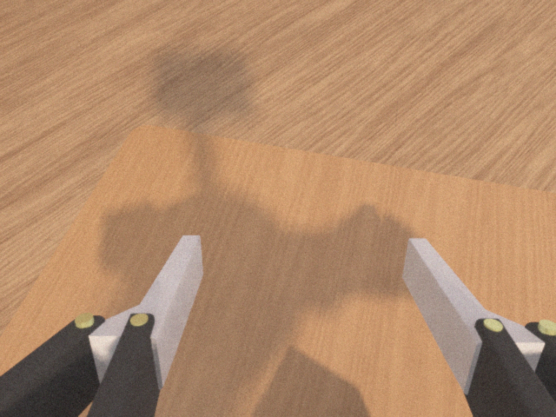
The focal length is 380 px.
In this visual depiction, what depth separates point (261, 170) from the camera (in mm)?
227

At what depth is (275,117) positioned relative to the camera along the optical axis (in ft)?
0.81

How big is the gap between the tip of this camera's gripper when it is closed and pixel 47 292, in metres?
0.14

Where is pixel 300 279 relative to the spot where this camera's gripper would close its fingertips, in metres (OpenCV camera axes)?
(0.000, 0.015, 0.030)

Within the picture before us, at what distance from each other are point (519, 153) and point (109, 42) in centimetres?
31.1

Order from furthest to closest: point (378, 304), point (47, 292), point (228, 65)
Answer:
point (228, 65)
point (47, 292)
point (378, 304)

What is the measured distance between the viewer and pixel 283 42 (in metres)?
0.29

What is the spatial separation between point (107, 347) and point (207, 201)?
124 millimetres

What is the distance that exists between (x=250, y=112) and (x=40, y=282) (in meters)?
0.16

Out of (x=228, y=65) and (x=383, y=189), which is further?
(x=228, y=65)

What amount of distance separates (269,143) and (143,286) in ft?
0.37

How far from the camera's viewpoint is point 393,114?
0.784ft

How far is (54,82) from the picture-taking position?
293mm

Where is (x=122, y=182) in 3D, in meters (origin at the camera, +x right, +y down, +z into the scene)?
(-0.096, -0.016, 0.234)

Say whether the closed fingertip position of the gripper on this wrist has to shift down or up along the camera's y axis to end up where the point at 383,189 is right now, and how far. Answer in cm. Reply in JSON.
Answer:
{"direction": "up", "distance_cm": 3.1}

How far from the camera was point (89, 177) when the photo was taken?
0.24 m

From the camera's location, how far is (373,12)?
29.5 centimetres

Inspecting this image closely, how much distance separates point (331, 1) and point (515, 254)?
23.9cm

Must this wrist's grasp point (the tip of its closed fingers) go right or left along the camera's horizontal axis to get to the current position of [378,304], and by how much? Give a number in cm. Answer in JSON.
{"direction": "right", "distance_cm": 3.7}

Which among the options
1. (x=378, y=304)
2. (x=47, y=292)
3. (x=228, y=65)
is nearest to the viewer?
(x=378, y=304)

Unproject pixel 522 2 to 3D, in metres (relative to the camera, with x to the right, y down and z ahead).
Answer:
(0.182, -0.154, 0.282)

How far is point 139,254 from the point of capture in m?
0.21

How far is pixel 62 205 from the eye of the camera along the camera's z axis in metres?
0.23

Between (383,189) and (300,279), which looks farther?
(383,189)

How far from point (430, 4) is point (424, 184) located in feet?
0.56

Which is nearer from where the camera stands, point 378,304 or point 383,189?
point 378,304

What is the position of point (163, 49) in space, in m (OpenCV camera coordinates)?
(-0.090, -0.126, 0.299)
